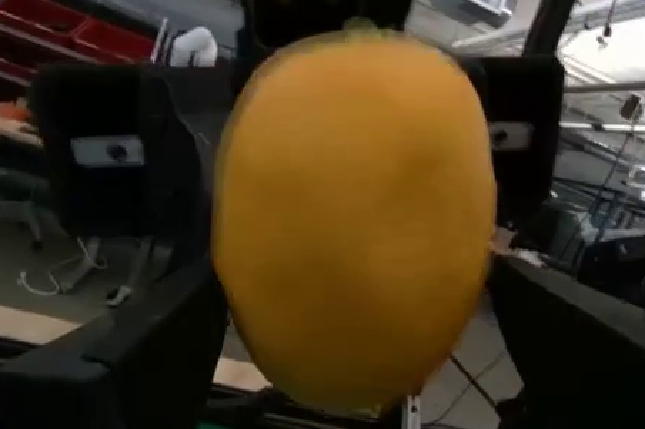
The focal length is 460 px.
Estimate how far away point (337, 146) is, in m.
0.083
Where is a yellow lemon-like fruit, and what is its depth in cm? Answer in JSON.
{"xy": [354, 215], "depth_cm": 8.5}
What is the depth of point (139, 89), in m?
0.143
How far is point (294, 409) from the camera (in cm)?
68.6
